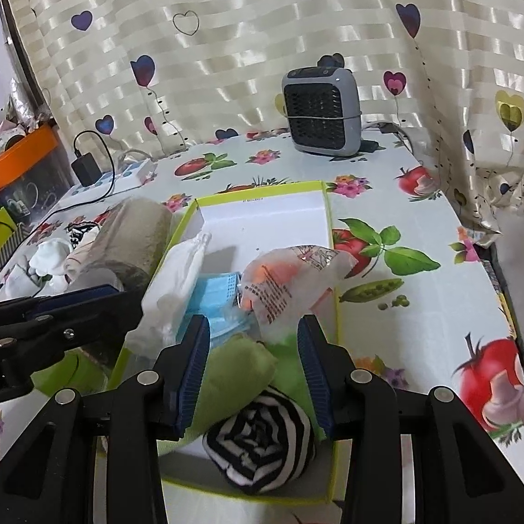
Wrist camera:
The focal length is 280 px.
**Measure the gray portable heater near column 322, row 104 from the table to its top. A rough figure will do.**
about 0.13 meters

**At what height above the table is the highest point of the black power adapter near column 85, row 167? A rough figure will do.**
about 0.09 meters

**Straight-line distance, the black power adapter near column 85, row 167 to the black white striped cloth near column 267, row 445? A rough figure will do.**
about 0.61 meters

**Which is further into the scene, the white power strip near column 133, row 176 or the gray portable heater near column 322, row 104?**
the white power strip

